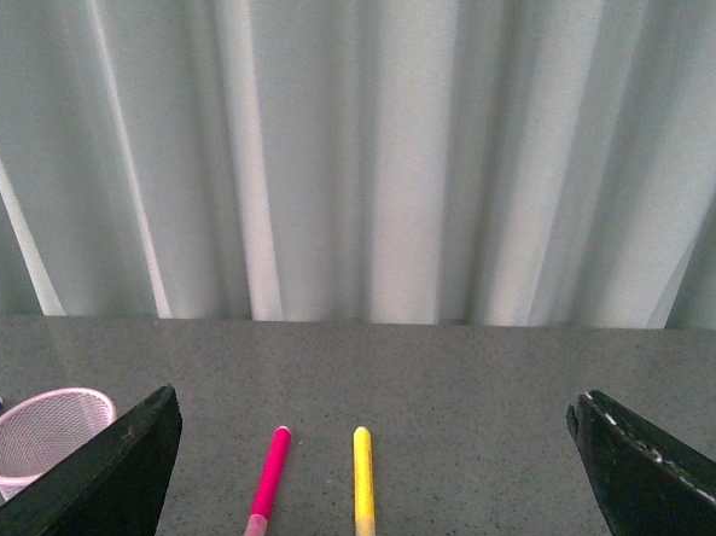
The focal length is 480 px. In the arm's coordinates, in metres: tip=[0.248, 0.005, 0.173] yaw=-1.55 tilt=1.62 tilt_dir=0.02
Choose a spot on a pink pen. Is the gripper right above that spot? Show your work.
Pink pen: at (266, 495)
Where the gripper would land: below the picture
Error right in the picture ≈ -0.070 m
Error up in the picture ≈ 0.197 m
Picture right, in the arm's axes = (cos(yaw), sin(yaw)) = (cos(-1.55), sin(-1.55)) = (0.021, -1.000)
Picture up, in the arm's axes = (-sin(yaw), cos(yaw)) = (1.000, 0.021)
Move = error right × picture right + error up × picture up = -0.070 × (0.021, -1.000) + 0.197 × (1.000, 0.021) = (0.196, 0.074) m
Goal = tip + move = (0.248, 0.005) + (0.196, 0.074) = (0.444, 0.079) m
Distance to move = √(0.196² + 0.074²) = 0.210 m
Lined up (within 0.02 m)? 0.210 ≥ 0.02, so no
